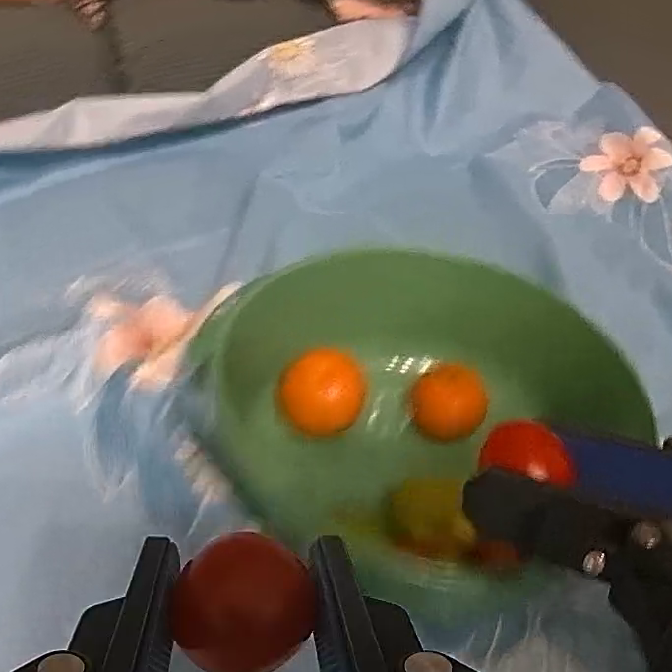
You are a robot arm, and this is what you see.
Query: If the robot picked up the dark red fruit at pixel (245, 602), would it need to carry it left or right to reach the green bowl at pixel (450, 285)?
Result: right
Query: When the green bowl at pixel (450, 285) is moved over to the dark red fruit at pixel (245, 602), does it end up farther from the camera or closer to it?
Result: closer
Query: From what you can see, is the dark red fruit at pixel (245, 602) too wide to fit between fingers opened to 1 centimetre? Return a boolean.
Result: true
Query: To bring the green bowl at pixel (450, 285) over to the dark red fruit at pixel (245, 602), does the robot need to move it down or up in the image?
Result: down
